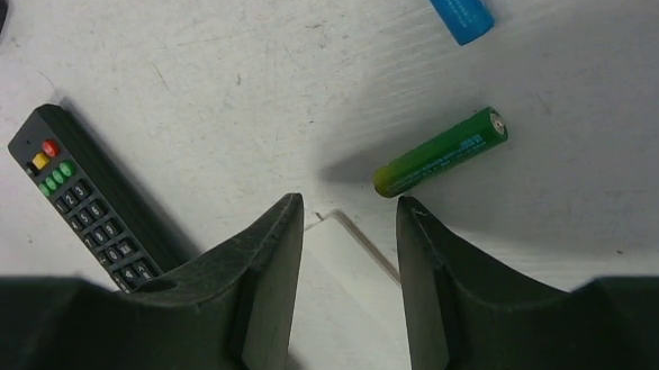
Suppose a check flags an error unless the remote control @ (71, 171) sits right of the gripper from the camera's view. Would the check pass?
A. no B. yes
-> A
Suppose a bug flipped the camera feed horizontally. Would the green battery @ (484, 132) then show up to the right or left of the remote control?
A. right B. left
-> B
